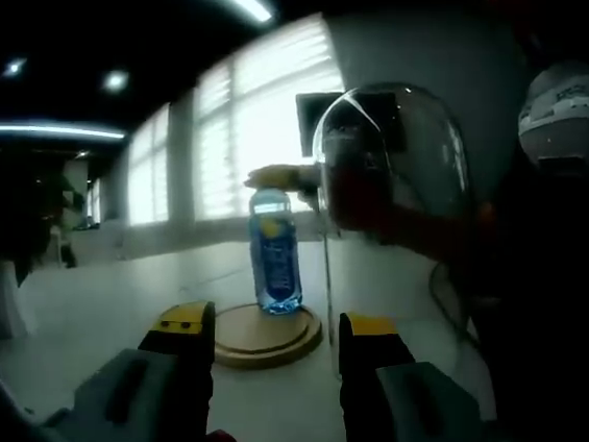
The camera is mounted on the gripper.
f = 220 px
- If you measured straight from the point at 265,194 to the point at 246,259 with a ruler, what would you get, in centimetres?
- 58.2 cm
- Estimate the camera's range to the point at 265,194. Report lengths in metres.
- 0.314 m
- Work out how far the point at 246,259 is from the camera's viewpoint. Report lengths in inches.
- 33.3 in
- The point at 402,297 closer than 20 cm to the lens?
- No
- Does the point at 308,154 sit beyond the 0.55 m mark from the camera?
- Yes
